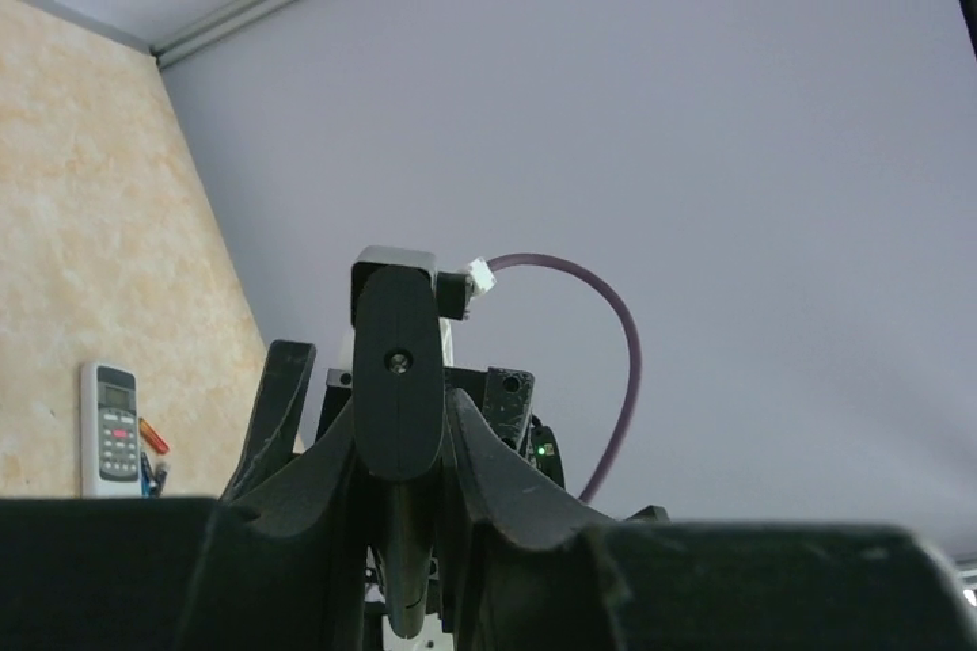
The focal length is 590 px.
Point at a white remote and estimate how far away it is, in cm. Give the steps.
Pixel: (111, 461)
Endpoints: (81, 430), (137, 429)
Size in pixels = sqrt((137 - 81)^2 + (430 - 429)^2) = 56 px
Actual size ≈ 4.7 cm
Depth = focal length * actual size / size in pixels = 590 * 4.7 / 56 = 49.5 cm
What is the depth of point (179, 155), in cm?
78.5
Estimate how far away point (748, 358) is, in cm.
77.0
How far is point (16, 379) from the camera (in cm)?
45.7
